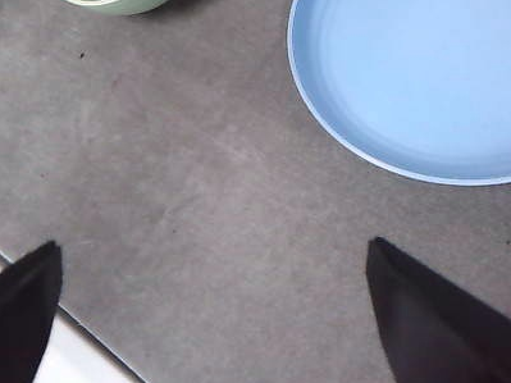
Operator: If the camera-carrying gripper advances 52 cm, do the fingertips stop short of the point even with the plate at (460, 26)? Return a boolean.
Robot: false
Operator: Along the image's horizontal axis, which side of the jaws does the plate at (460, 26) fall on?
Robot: right
